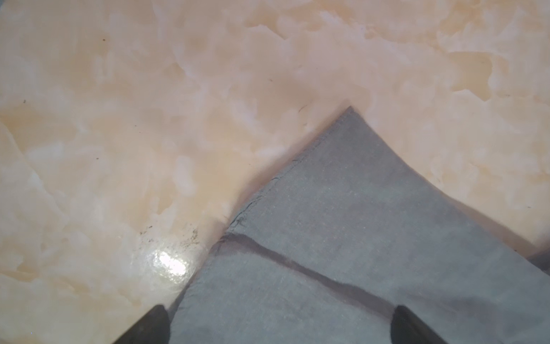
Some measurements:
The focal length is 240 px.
Question: Which one is more in the foreground, the point at (485, 223) or the point at (170, 22)?
Answer: point at (170, 22)

Question: Guess how far the point at (370, 46) is from the lens. Use centimetres. Just the number.
Answer: 16.5

Question: How far is the point at (297, 206) from where the picture was taken (centimetres)? Just the number.
Answer: 16.9

Question: Guess how far the point at (414, 2) is from the lens. Use centimetres. Just the number.
Answer: 16.4

Question: Find the depth of the point at (540, 36). Use centimetres. Just the number.
Answer: 17.1

Question: Distance of the point at (6, 311) from the lens (centimetres)? Just the number.
Answer: 16.5

Question: What's the 3D distance the point at (370, 46) to the point at (485, 223) (centimetres)? Just the number.
Answer: 15.3

